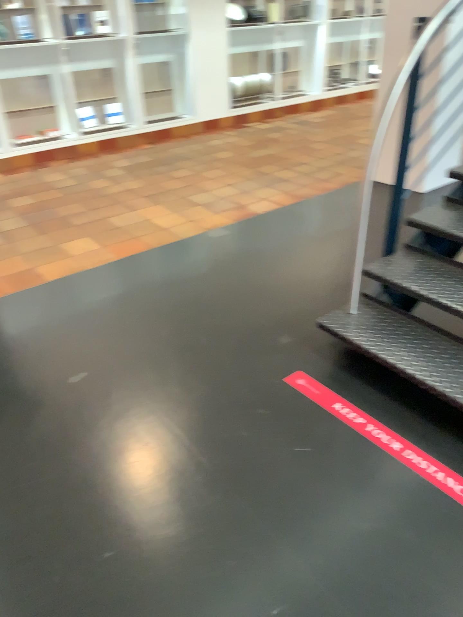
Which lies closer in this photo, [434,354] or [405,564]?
[405,564]

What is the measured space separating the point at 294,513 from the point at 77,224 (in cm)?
300

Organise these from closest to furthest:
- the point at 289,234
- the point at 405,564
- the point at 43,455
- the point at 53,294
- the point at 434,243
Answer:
the point at 405,564, the point at 43,455, the point at 434,243, the point at 53,294, the point at 289,234

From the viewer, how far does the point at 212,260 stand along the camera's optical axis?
132 inches

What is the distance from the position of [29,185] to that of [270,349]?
3.53m

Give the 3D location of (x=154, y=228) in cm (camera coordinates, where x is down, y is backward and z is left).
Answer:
(-55, -385, 58)

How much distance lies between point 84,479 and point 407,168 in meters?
3.54

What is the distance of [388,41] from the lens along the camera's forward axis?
4.05 m

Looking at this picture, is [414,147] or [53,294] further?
[414,147]

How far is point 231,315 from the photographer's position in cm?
276

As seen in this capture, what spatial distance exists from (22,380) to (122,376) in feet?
1.49

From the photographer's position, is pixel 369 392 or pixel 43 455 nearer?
pixel 43 455

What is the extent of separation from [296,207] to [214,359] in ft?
6.99

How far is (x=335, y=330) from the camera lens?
90.2 inches

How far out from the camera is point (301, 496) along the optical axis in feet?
5.67

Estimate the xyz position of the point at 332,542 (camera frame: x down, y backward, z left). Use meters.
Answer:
(0.74, -1.57, -0.32)

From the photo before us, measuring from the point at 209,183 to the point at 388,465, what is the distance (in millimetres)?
3485

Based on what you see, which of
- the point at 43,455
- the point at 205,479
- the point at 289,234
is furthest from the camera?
the point at 289,234

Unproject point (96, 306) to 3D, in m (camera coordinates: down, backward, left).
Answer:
(0.02, -2.89, 0.76)

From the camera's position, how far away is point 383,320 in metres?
2.37

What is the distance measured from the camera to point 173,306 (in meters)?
2.87

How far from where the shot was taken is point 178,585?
148 centimetres

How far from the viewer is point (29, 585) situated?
1488 millimetres
